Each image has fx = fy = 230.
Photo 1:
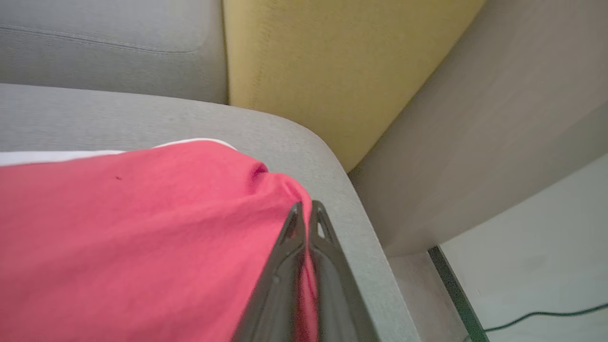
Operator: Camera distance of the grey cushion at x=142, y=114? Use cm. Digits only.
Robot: 22.4
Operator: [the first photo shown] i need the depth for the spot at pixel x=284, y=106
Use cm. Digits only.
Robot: 35.2
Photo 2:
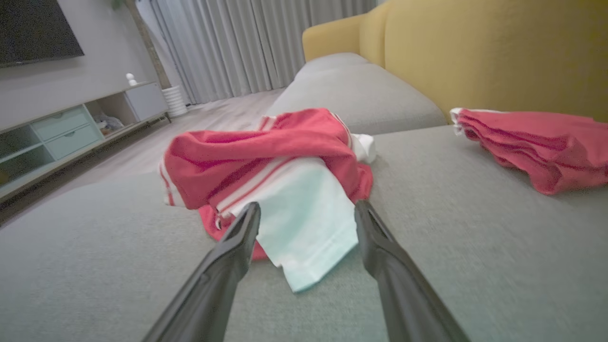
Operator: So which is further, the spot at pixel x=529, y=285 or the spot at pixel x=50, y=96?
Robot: spot at pixel x=50, y=96
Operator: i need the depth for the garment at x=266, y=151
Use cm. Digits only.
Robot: 19.7
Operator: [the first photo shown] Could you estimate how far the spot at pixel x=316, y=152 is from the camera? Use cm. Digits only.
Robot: 28.1
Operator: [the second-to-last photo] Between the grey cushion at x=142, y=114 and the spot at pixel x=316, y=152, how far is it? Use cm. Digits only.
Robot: 18.2
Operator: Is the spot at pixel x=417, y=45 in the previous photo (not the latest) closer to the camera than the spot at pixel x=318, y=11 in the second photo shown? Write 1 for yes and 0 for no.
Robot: 1
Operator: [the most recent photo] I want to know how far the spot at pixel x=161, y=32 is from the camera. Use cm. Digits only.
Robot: 321.3
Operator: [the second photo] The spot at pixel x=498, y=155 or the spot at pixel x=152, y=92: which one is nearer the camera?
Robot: spot at pixel x=498, y=155
